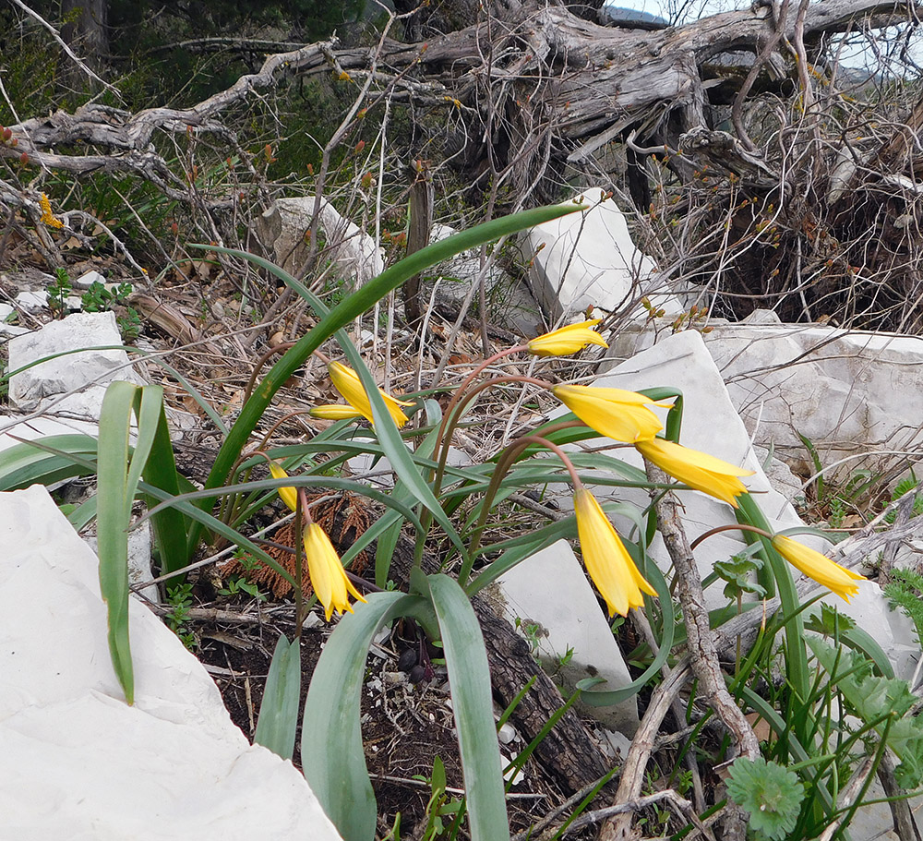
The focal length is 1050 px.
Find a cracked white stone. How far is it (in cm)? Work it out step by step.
Position in the image: (568, 627)
Endpoints: (527, 558), (632, 732)
Size in pixels = sqrt((632 - 527)^2 + (732 - 558)^2) = 203 px
Actual size: about 7.2 cm
Depth = focal length * actual size / size in pixels = 1050 * 7.2 / 203 = 37.2 cm
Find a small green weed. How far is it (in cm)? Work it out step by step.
Position in the image: (181, 613)
Endpoints: (176, 584), (186, 647)
Size in pixels = sqrt((186 - 176)^2 + (647 - 584)^2) = 64 px
Actual size: about 2.0 cm
Depth = focal length * actual size / size in pixels = 1050 * 2.0 / 64 = 32.8 cm
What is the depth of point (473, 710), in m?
0.261
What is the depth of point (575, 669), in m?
0.358
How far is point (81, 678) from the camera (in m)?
0.259
